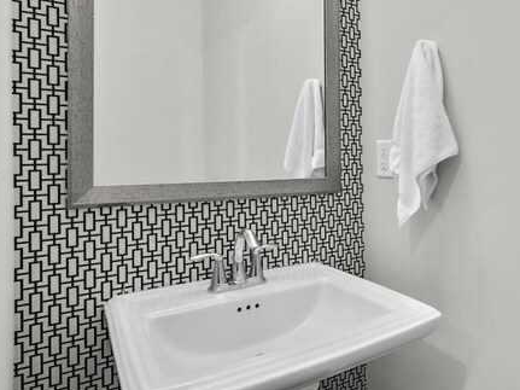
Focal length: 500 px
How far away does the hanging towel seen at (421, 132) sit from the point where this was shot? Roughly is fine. That's 115 centimetres.
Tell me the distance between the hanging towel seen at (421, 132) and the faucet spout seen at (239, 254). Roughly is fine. Around 51 centimetres, point to point.
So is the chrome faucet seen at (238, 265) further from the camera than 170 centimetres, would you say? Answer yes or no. No
